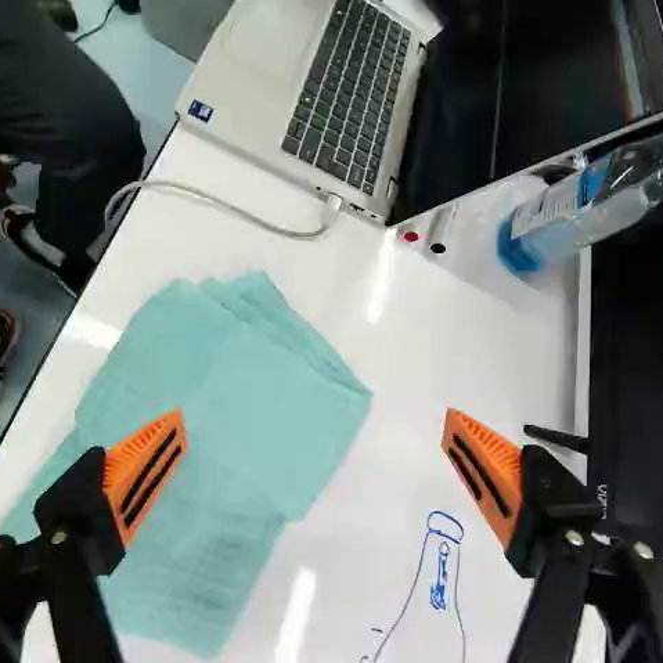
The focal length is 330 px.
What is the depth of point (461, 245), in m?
0.396
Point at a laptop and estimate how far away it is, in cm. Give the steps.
Pixel: (301, 85)
Edge pixels: (216, 31), (407, 129)
Span in pixels = sqrt((407 - 216)^2 + (129 - 31)^2) = 215 px
Physical span: about 22.0 cm
Distance = focal length * physical span / span in pixels = 330 * 22.0 / 215 = 33.8 cm
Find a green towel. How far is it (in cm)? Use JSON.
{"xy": [273, 406], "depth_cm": 25.0}
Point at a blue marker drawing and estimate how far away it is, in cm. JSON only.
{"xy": [439, 600], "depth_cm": 29.0}
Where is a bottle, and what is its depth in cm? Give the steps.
Pixel: (605, 198)
Edge pixels: (603, 156), (638, 219)
Span in pixels = sqrt((638 - 603)^2 + (219 - 156)^2) = 72 px
Physical span: about 7.1 cm
Distance = focal length * physical span / span in pixels = 330 * 7.1 / 72 = 32.5 cm
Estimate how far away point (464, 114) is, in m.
0.327
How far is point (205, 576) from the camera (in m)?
0.216
